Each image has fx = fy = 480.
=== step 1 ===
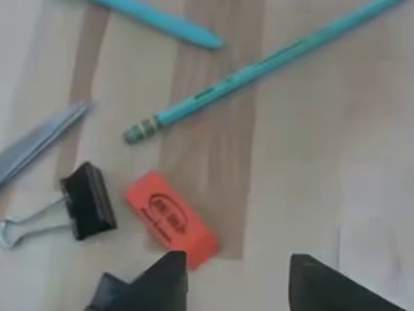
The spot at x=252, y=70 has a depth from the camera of 25.9 centimeters.
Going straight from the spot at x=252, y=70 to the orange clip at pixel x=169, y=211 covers 8.9 centimeters.
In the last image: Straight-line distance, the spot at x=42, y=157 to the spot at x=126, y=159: 4.5 centimeters.
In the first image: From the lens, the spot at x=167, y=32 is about 27.8 centimeters away.
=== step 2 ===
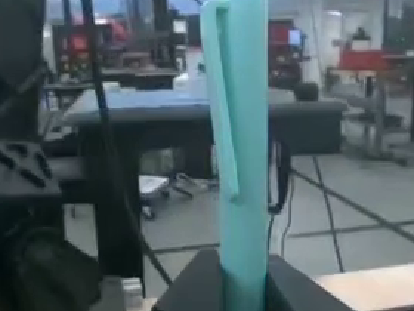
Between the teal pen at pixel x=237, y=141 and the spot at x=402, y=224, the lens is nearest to the teal pen at pixel x=237, y=141.
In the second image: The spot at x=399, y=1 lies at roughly 466.0 centimeters from the camera.
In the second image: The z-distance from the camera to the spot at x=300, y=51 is 476.7 centimeters.
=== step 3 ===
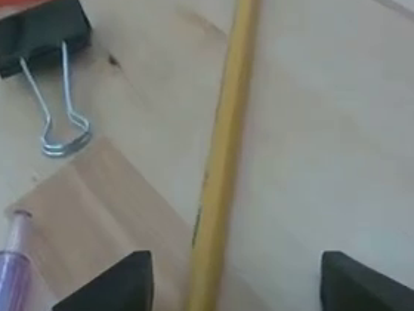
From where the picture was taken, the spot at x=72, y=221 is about 12.8 centimeters away.
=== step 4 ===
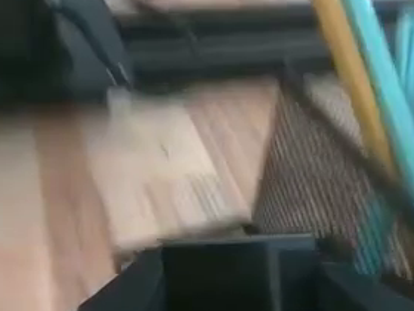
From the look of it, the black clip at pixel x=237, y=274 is 9.4 centimeters from the camera.
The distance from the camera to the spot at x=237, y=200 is 23.4 centimeters.
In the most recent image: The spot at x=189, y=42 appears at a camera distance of 31.8 centimeters.
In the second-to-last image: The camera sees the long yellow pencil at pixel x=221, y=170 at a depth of 12.6 centimeters.
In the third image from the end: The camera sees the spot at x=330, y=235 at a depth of 280.8 centimeters.
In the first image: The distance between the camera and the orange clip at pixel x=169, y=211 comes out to 22.5 centimeters.
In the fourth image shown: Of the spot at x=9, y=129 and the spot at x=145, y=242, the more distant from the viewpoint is the spot at x=9, y=129.
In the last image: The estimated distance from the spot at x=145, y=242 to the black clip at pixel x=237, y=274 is 12.1 centimeters.
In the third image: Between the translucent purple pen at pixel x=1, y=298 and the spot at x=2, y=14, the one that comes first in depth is the translucent purple pen at pixel x=1, y=298.
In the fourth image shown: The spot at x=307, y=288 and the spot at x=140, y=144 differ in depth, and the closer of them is the spot at x=307, y=288.
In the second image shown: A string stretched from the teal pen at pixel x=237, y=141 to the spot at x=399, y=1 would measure 512.3 centimeters.
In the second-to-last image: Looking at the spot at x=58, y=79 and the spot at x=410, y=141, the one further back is the spot at x=58, y=79.
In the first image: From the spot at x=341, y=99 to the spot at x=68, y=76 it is 14.9 centimeters.
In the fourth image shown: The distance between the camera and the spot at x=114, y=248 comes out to 20.4 centimeters.
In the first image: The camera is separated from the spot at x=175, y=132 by 25.0 centimeters.
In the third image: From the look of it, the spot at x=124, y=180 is 13.2 centimeters from the camera.
